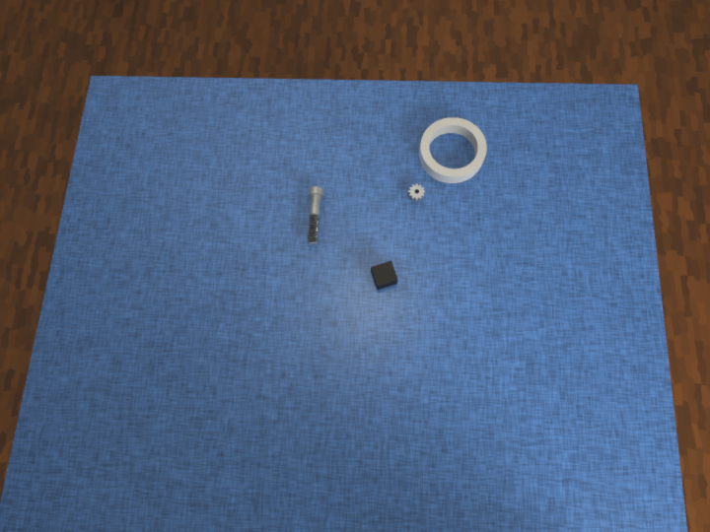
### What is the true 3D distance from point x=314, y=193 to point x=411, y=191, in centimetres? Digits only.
15.1

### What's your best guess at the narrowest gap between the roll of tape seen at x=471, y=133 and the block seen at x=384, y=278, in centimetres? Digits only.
15.9

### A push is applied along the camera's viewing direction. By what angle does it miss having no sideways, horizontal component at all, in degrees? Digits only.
15

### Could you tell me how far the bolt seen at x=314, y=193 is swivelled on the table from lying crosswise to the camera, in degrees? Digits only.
87

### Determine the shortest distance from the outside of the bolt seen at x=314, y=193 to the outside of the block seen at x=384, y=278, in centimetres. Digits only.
9.1

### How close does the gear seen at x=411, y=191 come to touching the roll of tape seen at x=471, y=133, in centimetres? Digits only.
2.8

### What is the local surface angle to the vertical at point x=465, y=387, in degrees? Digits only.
90

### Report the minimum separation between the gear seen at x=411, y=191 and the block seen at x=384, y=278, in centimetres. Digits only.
10.9

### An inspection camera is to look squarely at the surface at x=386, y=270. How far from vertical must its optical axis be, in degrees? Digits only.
0

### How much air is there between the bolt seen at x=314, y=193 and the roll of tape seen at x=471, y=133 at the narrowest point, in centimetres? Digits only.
16.2

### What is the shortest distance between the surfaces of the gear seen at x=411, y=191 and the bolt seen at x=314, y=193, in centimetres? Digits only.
13.1

